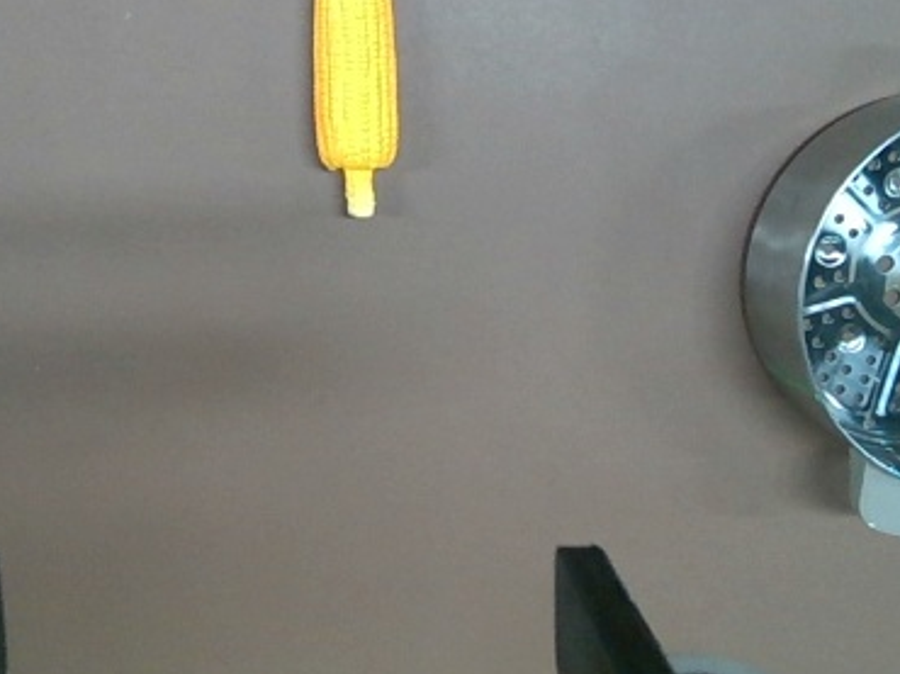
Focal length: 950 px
gripper advance to level with the corn:
40.1 cm.
alignment offset from the tool axis to the corn:
1.9 cm right; 11.2 cm up.
